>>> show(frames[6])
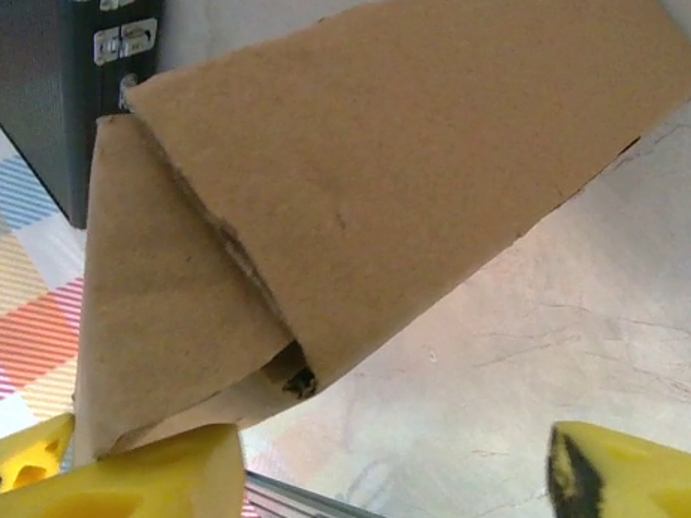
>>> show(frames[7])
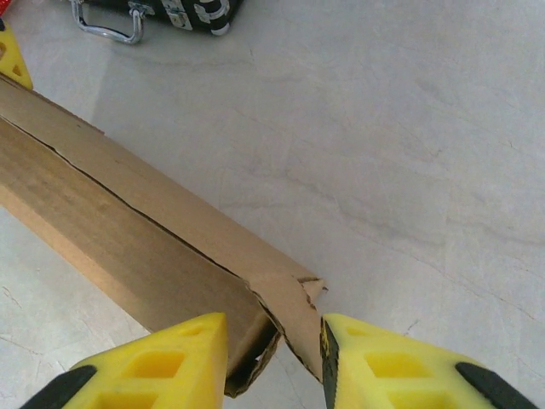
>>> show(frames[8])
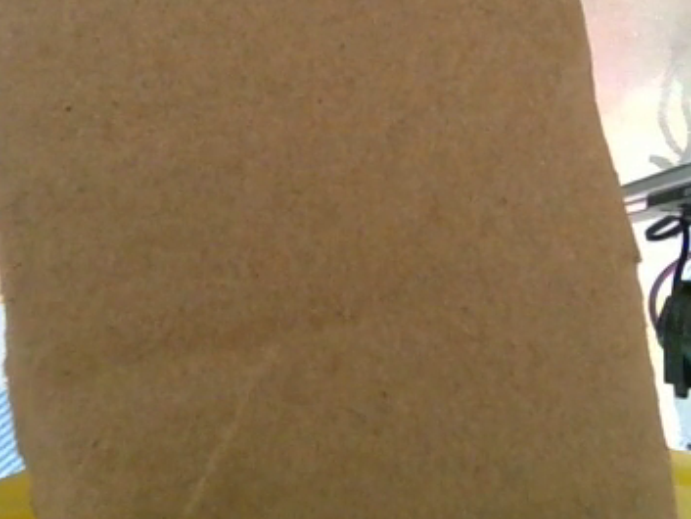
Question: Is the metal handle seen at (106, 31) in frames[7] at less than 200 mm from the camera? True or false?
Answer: false

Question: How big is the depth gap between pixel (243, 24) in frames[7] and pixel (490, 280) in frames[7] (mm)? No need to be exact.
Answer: Close to 124 mm.

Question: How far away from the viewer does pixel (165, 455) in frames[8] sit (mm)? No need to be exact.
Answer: Depth: 68 mm.

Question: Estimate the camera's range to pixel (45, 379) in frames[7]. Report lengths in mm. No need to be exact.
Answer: Approximately 294 mm.

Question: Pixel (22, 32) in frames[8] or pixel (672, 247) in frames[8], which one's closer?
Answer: Should be pixel (22, 32) in frames[8].

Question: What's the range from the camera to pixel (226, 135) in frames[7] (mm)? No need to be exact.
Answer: Roughly 345 mm from the viewpoint.

